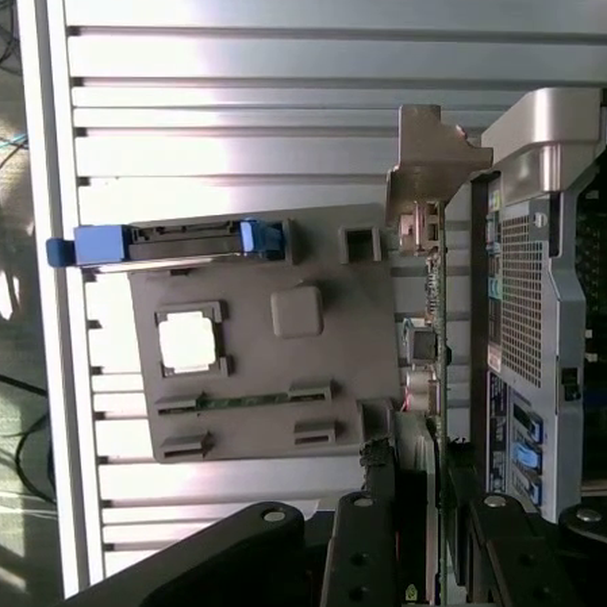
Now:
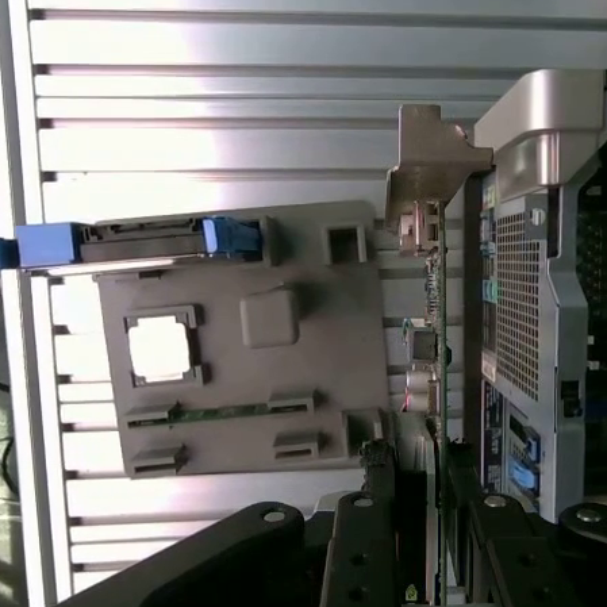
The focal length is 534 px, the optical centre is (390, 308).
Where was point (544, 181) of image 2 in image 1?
[546, 188]
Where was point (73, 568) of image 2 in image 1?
[104, 547]
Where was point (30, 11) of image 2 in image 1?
[68, 28]
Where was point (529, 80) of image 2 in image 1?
[532, 97]
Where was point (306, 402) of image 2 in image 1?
[323, 391]
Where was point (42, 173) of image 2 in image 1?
[78, 178]
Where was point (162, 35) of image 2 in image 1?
[190, 50]
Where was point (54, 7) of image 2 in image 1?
[89, 24]
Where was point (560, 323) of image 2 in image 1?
[561, 316]
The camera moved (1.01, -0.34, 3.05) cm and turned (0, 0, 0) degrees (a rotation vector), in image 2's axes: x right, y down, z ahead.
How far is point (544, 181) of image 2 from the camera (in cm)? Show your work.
Same point in image 1: (546, 188)
Lens distortion: small
Corrected for the turn = (546, 188) rotated by (0, 0, 0) degrees = (546, 188)
Disparity in y = 188 - 181 = 7 px, too small to triangulate
Depth ≈ 27.8 cm
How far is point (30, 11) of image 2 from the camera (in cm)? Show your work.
Same point in image 1: (68, 28)
Lens distortion: small
Corrected for the turn = (68, 28) rotated by (0, 0, 0) degrees = (68, 28)
Disparity in x = 68 - 30 = 38 px
Pixels from centre = 68 - 390 = -322 px
Depth = (focal length × move right - pixels from centre × move ahead) / disparity = (534 × 1.01 - (-322) × 3.05) / 38 = (539.34 - (-982.1)) / 38 = 1521.44 / 38 = 40.0 cm
